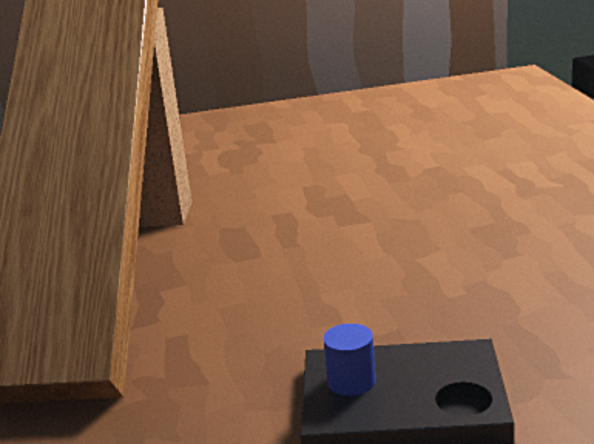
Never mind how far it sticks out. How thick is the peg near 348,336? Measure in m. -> 0.02 meters
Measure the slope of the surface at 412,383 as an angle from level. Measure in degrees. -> 0 degrees
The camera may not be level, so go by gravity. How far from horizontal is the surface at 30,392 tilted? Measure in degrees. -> 56 degrees
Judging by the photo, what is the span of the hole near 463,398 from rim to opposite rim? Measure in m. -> 0.02 meters
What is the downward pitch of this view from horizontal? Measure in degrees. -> 25 degrees
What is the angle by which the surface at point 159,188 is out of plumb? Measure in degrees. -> 0 degrees
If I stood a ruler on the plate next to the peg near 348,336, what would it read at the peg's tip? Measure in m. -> 0.02 meters
